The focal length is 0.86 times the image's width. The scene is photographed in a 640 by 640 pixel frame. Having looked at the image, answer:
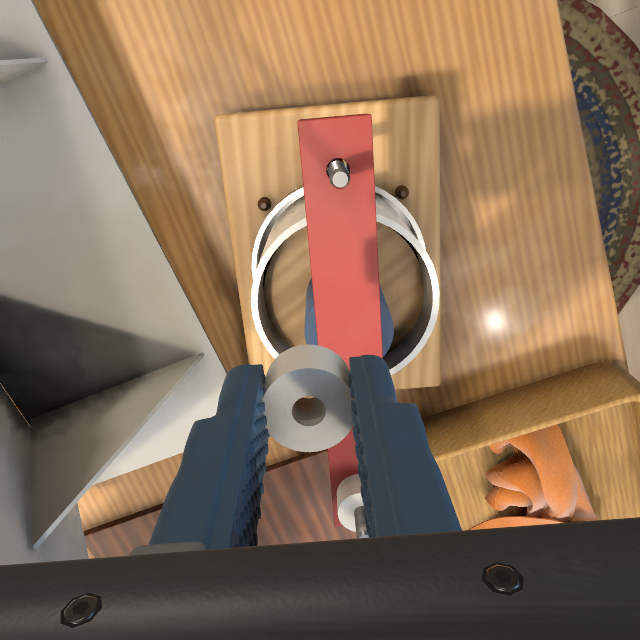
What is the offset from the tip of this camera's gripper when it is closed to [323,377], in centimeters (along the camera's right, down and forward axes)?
(0.4, -0.5, -1.5)

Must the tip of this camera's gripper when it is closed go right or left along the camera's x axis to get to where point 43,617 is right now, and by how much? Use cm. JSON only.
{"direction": "left", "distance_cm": 3.0}

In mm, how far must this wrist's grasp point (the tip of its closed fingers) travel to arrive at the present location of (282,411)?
14

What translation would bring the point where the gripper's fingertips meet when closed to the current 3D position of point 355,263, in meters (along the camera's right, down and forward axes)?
(0.020, -0.047, 0.098)

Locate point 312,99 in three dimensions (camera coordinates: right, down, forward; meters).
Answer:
(-0.006, -0.164, 0.413)

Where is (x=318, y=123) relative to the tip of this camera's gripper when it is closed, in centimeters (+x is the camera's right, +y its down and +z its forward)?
(0.3, -10.5, 7.6)

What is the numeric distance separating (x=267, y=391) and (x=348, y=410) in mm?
23

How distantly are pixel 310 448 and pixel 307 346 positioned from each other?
0.094ft

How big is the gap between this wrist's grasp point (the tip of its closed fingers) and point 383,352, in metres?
0.14

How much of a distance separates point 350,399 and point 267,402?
2.2 centimetres

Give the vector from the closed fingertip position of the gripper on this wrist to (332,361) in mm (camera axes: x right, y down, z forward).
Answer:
(7, -9, -8)

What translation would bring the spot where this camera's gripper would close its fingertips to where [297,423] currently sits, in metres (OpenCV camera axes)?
(-0.003, 0.008, -0.010)

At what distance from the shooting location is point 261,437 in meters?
0.14

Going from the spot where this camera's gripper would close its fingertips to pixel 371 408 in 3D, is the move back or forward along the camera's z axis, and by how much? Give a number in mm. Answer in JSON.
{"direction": "back", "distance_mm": 32}

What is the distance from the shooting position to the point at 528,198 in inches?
17.35

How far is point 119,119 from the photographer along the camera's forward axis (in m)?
0.42

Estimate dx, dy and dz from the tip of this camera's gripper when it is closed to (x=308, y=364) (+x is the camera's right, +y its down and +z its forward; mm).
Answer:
(0, -9, -14)

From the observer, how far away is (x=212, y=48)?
0.40m

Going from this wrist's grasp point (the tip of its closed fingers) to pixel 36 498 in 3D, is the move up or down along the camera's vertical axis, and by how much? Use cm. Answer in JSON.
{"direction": "down", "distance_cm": 9.3}

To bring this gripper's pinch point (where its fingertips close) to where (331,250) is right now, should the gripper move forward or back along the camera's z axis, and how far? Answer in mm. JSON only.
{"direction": "forward", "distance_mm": 96}
